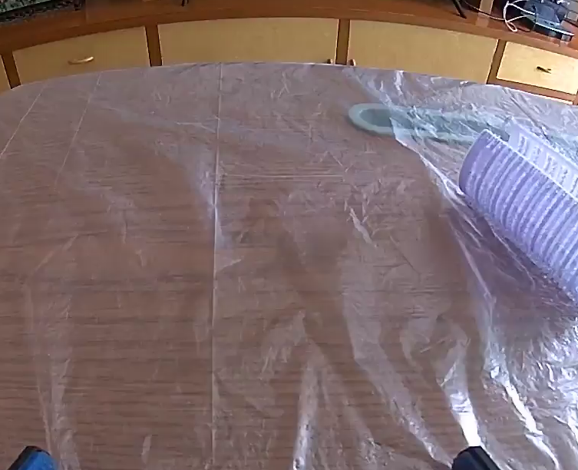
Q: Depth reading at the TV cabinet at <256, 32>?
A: The camera's distance to the TV cabinet at <256, 32> comes out to 134.5 centimeters.
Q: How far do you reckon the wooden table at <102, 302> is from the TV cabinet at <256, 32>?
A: The straight-line distance between the wooden table at <102, 302> and the TV cabinet at <256, 32> is 137.3 centimeters.
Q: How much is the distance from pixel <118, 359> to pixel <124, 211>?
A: The real-world distance between pixel <118, 359> and pixel <124, 211> is approximately 6.1 centimeters.
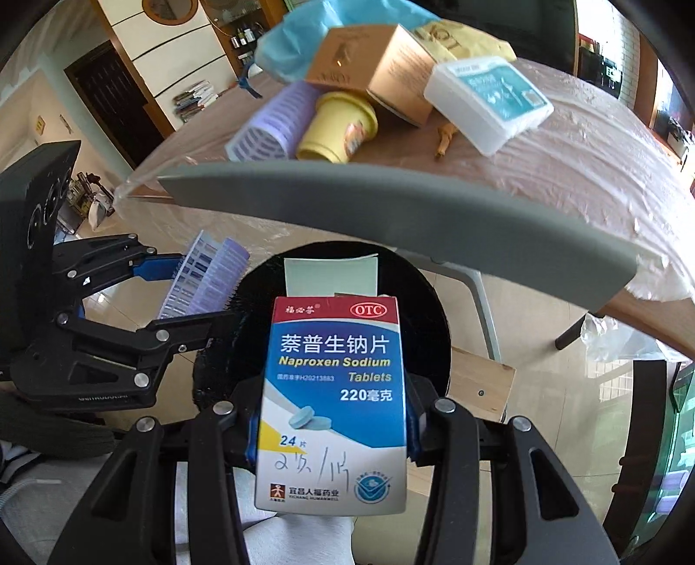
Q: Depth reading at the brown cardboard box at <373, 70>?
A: The camera's distance to the brown cardboard box at <373, 70> comes out to 9.3 centimeters.
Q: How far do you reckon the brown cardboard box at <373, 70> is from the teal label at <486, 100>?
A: The straight-line distance between the brown cardboard box at <373, 70> and the teal label at <486, 100> is 5.8 centimeters.
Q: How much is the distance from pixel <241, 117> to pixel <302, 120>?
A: The real-world distance between pixel <241, 117> and pixel <302, 120> is approximately 16.2 centimeters.
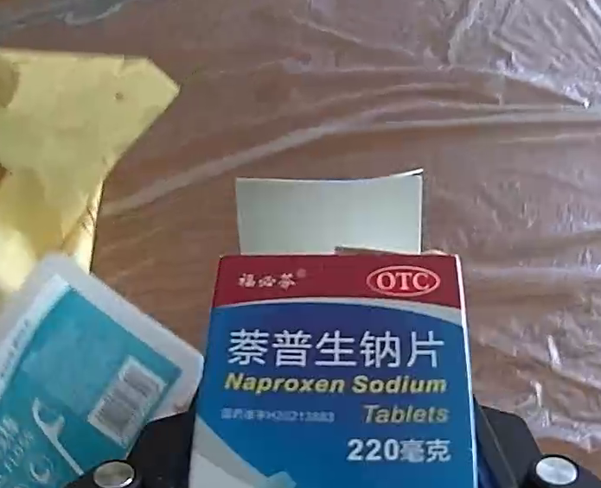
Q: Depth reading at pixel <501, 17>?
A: The camera's distance to pixel <501, 17> comes out to 25.9 centimeters.
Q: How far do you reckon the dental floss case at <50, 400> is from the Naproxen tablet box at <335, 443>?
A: The straight-line distance between the dental floss case at <50, 400> and the Naproxen tablet box at <335, 443> is 7.5 centimeters.
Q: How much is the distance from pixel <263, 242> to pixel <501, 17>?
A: The real-world distance between pixel <263, 242> and pixel <501, 17> is approximately 22.1 centimeters.
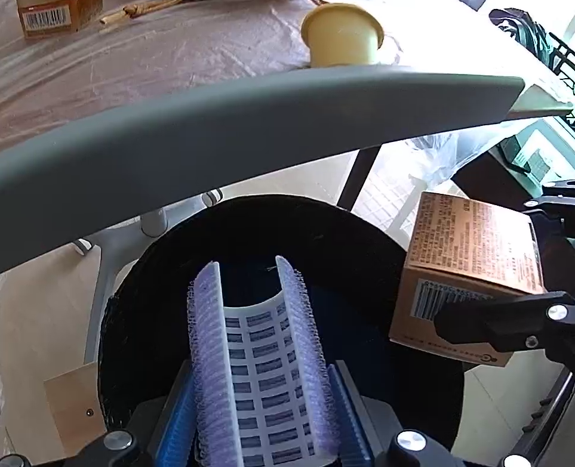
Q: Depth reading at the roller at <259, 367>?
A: The camera's distance to the roller at <259, 367> comes out to 9.4 centimeters.
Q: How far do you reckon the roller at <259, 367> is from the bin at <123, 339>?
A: The straight-line distance between the roller at <259, 367> and the bin at <123, 339> is 13.2 centimeters.
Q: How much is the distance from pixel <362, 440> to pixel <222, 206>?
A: The real-world distance between pixel <362, 440> and pixel <222, 206> is approximately 18.7 centimeters.
